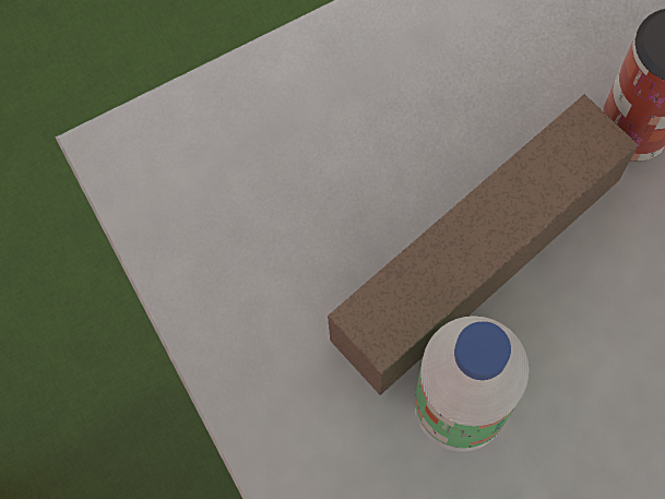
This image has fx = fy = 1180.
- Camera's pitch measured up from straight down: 19 deg
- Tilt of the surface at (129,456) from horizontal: 0 deg
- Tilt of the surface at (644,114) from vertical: 0 deg
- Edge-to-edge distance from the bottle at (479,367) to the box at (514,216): 0.9 centimetres
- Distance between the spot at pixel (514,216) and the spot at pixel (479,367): 15.5 centimetres
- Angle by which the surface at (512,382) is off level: 60 deg
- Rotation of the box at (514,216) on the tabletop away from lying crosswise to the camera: 41 deg
